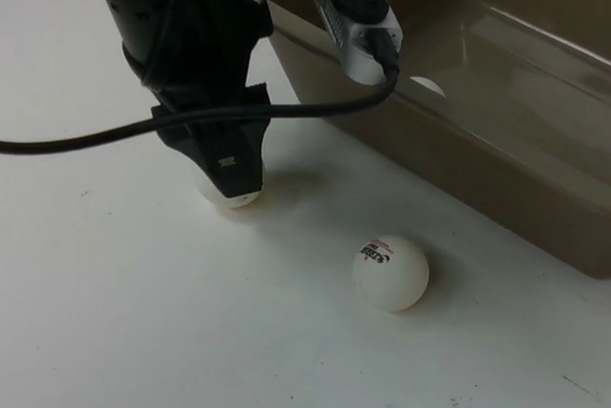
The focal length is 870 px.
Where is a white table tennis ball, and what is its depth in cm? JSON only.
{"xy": [388, 262], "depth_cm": 43.5}
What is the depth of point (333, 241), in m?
0.494
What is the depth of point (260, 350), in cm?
44.7
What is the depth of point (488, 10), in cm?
63.0
